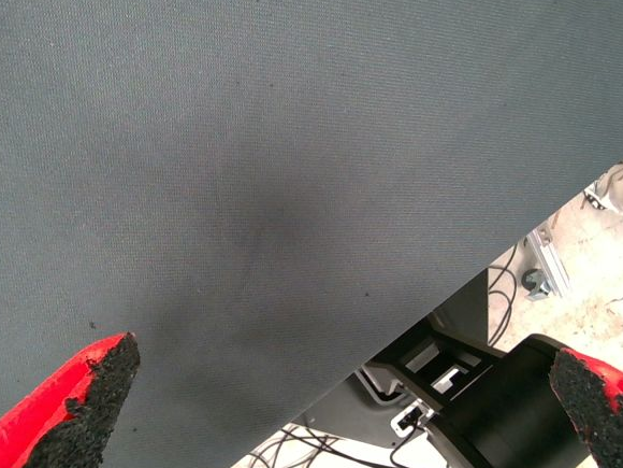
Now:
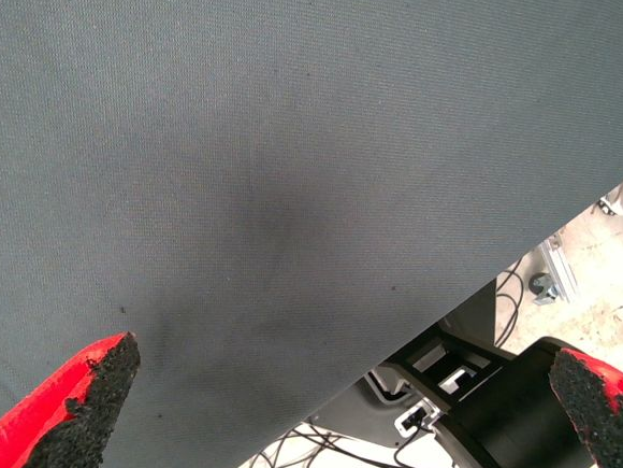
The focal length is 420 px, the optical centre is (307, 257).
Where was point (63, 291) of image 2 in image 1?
[31, 308]
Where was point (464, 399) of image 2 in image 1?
[455, 398]
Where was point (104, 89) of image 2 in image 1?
[64, 106]
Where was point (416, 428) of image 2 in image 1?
[412, 428]
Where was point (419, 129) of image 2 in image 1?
[386, 136]
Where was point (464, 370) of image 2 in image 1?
[457, 369]
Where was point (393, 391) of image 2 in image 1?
[388, 391]
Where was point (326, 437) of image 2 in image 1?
[322, 439]
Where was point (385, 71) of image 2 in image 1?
[349, 79]
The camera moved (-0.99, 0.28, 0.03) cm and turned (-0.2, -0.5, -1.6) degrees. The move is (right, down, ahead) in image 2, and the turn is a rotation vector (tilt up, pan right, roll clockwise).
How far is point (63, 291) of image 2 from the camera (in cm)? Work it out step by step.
Match in image 1: (31, 308)
Lens distortion: small
With the camera's turn undone = (31, 308) rotated by (0.2, 0.5, 1.6) degrees = (35, 299)
Parallax in x = 35 - 63 = -28 px
Pixels from centre = 35 - 307 = -272 px
Depth = (focal length * move right - pixels from centre * move ahead) / parallax = (420 * (-0.99) - (-272) * 0.03) / (-28) = (-415.8 - (-8.16)) / (-28) = -407.64 / (-28) = 14.6 cm
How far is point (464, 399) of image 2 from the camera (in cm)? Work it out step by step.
Match in image 1: (455, 398)
Lens distortion: small
With the camera's turn undone = (455, 398) rotated by (0.2, 0.5, 1.6) degrees = (455, 401)
Parallax in x = 455 - 464 = -9 px, too small to triangulate
Depth by eye ≈ 45.8 cm
